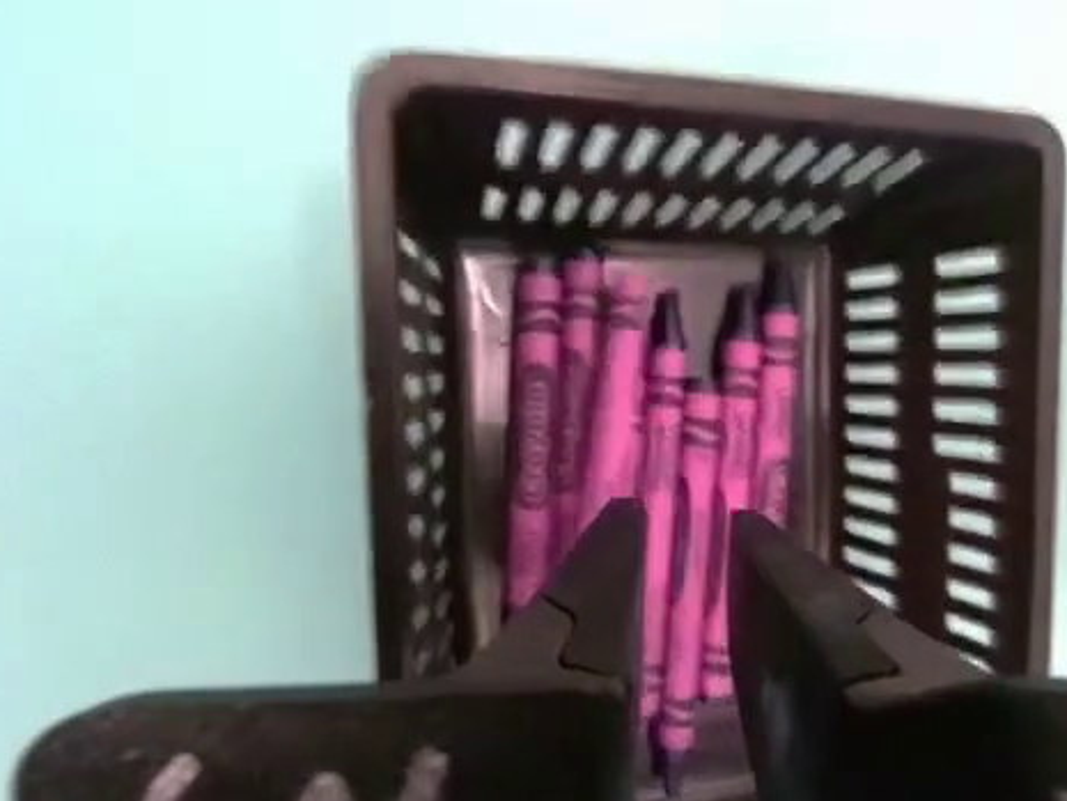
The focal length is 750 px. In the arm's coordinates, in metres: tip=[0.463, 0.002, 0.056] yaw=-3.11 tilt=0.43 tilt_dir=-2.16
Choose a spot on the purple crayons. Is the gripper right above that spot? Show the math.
Purple crayons: pixel (567, 437)
Spot straight below the gripper: (603, 498)
Error right in the picture ≈ -0.012 m
Error up in the picture ≈ 0.014 m
Picture right, in the arm's axes = (cos(yaw), sin(yaw)) = (cos(-3.11), sin(-3.11)) = (-1.000, -0.032)
Picture up, in the arm's axes = (-sin(yaw), cos(yaw)) = (0.032, -1.000)
Move = error right × picture right + error up × picture up = -0.012 × (-1.000, -0.032) + 0.014 × (0.032, -1.000) = (0.012, -0.014) m
Goal = tip + move = (0.463, 0.002) + (0.012, -0.014) = (0.475, -0.012) m
Distance to move = √(0.012² + (-0.014)²) = 0.018 m
Lined up (within 0.02 m)? 0.018 < 0.02, so yes
